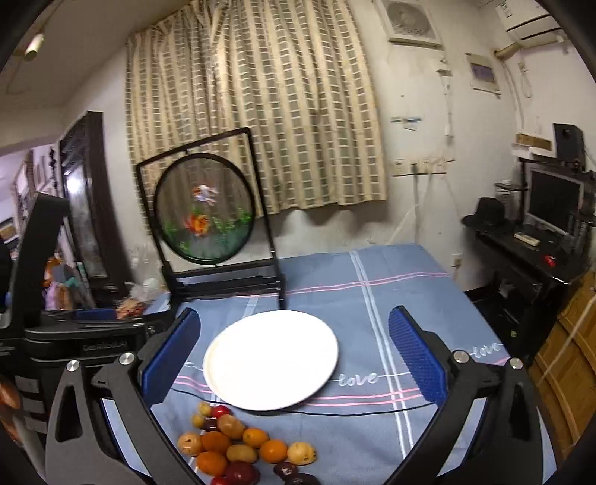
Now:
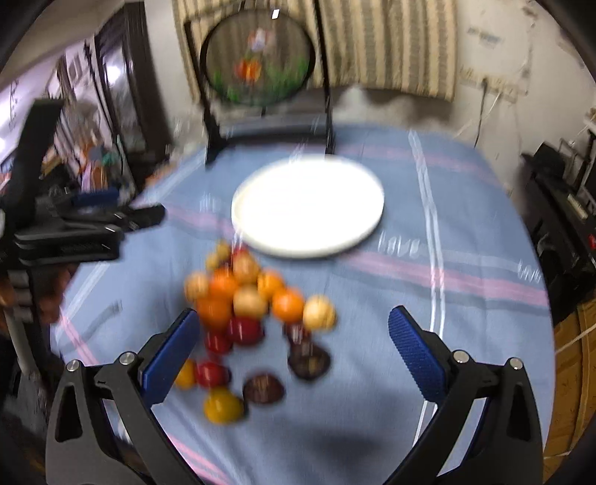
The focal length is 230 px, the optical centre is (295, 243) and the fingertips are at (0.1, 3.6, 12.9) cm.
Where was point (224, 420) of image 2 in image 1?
out of view
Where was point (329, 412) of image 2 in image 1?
out of view
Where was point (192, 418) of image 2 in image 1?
out of view
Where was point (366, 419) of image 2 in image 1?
out of view
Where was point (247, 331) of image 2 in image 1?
[244, 475]
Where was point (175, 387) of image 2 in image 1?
out of view
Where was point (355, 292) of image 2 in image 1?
[327, 426]
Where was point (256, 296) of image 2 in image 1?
[245, 449]
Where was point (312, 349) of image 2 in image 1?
[301, 478]
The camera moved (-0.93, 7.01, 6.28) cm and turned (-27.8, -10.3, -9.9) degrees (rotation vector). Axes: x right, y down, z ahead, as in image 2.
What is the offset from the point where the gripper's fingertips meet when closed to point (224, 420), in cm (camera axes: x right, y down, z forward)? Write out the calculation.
Same point in image 1: out of view, so can't triangulate
Estimated depth ≈ 16.7 cm
Right of the camera ≈ -6.9 cm
Down from the camera ≈ 17.3 cm
Offset = (right, down, depth) − fingertips = (-6.9, 17.3, 16.7) − (0.1, 3.6, 12.9) = (-7.0, 13.7, 3.8) cm
Between the fingers? no
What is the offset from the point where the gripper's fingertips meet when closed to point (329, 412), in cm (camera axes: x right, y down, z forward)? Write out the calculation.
Same point in image 1: out of view, so can't triangulate
Estimated depth ≈ 18.4 cm
Right of the camera ≈ 3.5 cm
Down from the camera ≈ 17.0 cm
Offset = (right, down, depth) − fingertips = (3.5, 17.0, 18.4) − (0.1, 3.6, 12.9) = (3.4, 13.4, 5.5) cm
Between the fingers? no
